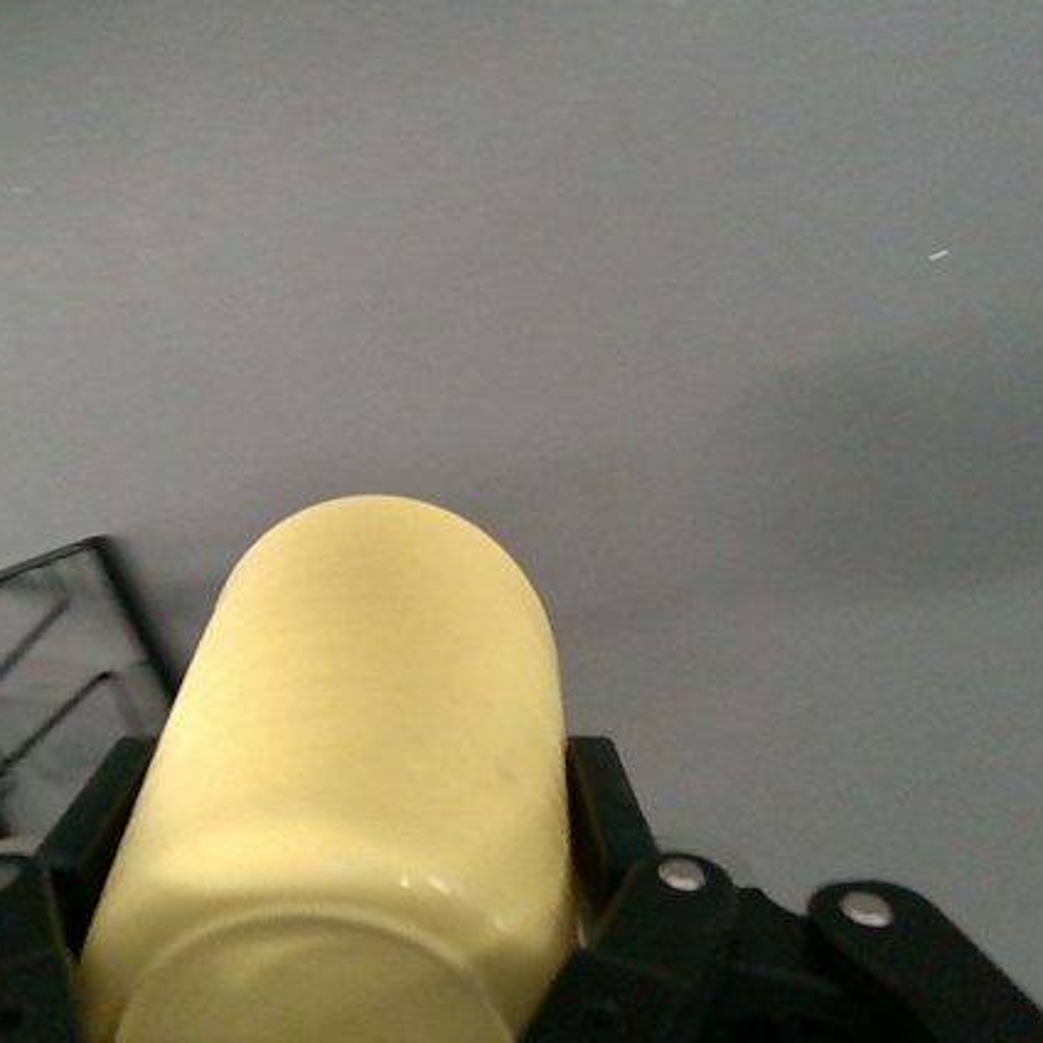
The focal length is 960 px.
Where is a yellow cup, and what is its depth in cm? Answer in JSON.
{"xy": [343, 869], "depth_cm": 9.7}
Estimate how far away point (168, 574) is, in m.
0.401
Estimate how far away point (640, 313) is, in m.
0.328
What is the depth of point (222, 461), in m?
0.380
